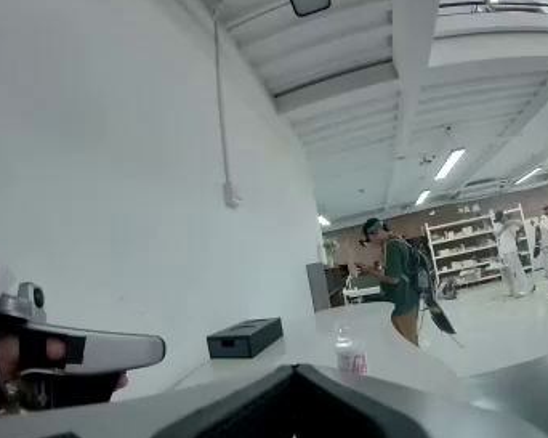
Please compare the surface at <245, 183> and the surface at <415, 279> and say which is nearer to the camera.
the surface at <245, 183>
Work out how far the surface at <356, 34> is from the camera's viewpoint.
156.9 cm
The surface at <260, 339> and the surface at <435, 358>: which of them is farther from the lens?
the surface at <260, 339>
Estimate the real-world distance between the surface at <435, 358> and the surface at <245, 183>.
104.6 cm
